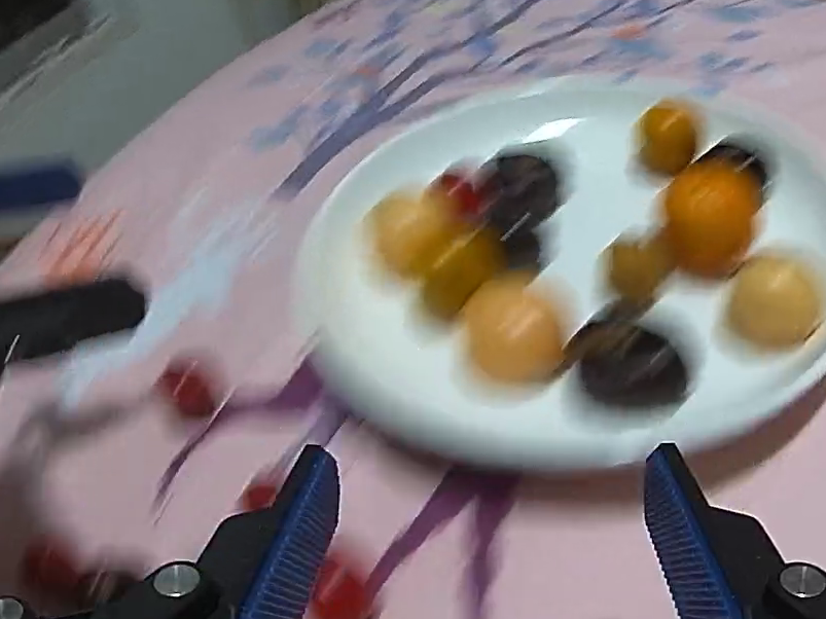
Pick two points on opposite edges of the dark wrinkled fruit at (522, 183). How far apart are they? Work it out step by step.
Physical size ≈ 3.9 cm
Endpoints: (485, 174), (561, 194)
Size in pixels = √((561 - 485)² + (194 - 174)²) = 79 px
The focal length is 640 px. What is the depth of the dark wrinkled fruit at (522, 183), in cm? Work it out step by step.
Depth = focal length × physical size / size in pixels = 640 × 3.9 / 79 = 31.6 cm
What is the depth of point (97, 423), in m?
0.276
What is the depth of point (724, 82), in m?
0.415
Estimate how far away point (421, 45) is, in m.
0.532
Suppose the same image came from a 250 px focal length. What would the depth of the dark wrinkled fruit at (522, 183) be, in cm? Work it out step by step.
Depth = focal length × physical size / size in pixels = 250 × 3.9 / 79 = 12.3 cm
